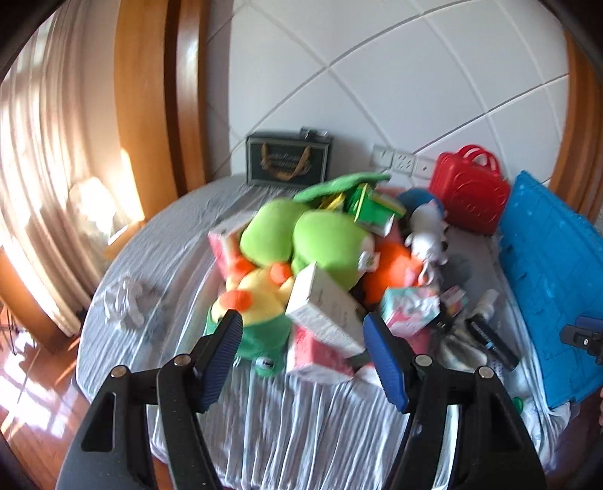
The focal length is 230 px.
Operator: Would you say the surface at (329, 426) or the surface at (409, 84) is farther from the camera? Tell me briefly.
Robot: the surface at (409, 84)
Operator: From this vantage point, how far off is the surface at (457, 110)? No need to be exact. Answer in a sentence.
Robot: Its depth is about 22 inches.
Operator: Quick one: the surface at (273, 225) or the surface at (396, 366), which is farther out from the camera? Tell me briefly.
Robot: Farther: the surface at (273, 225)
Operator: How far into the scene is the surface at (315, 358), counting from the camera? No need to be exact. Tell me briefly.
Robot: Looks like 10 inches.
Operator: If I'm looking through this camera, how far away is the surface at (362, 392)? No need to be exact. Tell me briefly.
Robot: Close to 12 inches.
